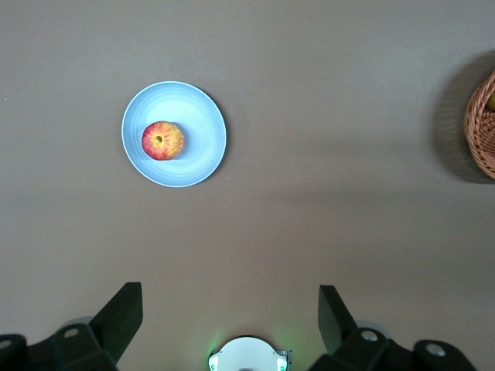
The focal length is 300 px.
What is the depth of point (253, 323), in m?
0.69
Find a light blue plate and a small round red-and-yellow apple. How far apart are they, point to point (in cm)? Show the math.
Light blue plate: at (175, 102), depth ≈ 56.7 cm
Small round red-and-yellow apple: at (162, 141), depth ≈ 52.9 cm
Offset across the image ≈ 8.1 cm
Depth offset = 56.7 - 52.9 = 3.8 cm
Straight-line distance = √(offset across the image² + depth offset²) = √(8.1² + 3.8²) = 8.9 cm
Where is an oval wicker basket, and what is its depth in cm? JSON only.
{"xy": [478, 119], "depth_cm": 49.5}
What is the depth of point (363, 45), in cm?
53.6
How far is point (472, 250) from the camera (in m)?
0.63
